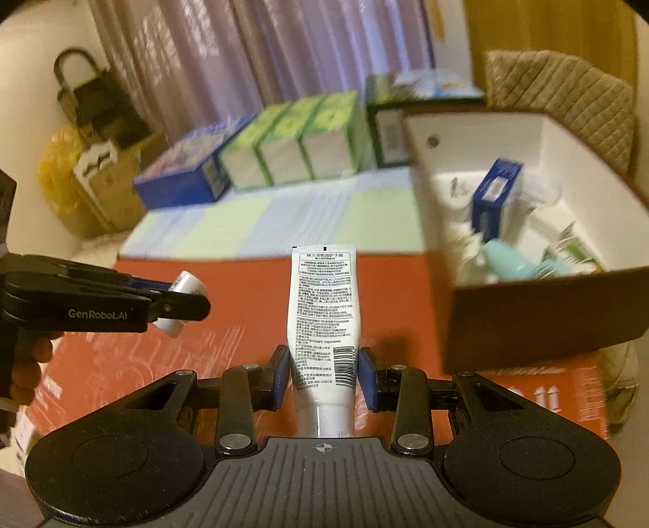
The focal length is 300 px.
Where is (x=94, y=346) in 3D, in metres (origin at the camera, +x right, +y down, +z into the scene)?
(-0.365, 0.104, 0.378)

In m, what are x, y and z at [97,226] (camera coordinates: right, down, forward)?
(-1.217, -0.298, 1.294)

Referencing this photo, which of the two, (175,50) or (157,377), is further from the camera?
(175,50)

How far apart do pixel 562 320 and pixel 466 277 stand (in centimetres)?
11.5

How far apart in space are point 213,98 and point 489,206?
1698 millimetres

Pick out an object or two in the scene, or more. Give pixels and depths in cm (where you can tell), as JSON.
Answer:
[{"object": "box", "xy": [548, 317], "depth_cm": 17.0}, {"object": "beige cushion", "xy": [568, 98]}, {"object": "bottle", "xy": [189, 284]}, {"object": "blue carton", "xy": [493, 199], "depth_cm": 28.3}, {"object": "white tube", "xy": [323, 317], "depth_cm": 15.8}]

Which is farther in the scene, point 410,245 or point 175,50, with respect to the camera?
point 175,50

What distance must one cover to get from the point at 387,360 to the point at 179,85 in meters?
1.883

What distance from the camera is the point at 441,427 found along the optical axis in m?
0.190

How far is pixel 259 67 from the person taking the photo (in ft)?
3.993

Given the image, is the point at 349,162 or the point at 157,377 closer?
the point at 157,377

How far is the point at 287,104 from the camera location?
2.097 feet

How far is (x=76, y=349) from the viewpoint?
383 mm

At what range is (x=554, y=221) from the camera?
0.290 m

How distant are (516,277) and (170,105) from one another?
1991 mm

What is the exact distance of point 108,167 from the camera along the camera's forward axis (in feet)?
3.499

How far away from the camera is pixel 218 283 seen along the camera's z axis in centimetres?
40.7

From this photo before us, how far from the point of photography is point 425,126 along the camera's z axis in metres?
0.393
